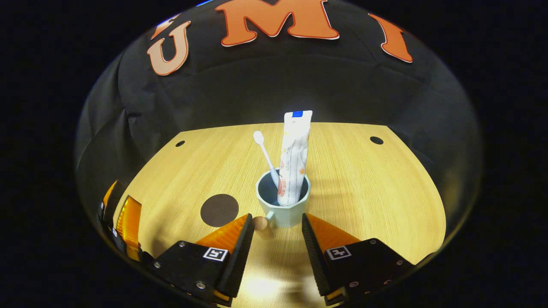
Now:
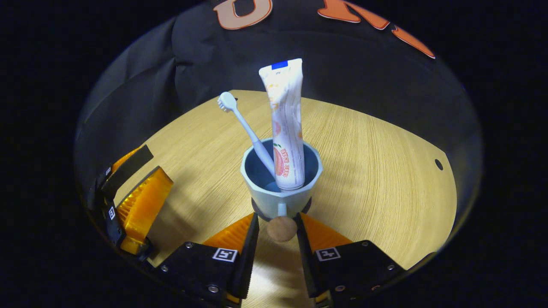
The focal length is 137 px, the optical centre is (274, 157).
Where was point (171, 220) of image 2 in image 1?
hidden
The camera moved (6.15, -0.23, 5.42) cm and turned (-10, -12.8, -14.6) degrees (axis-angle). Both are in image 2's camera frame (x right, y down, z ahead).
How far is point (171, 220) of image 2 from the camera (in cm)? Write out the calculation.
In image 1: hidden, so can't triangulate
Estimated depth ~ 17.3 cm
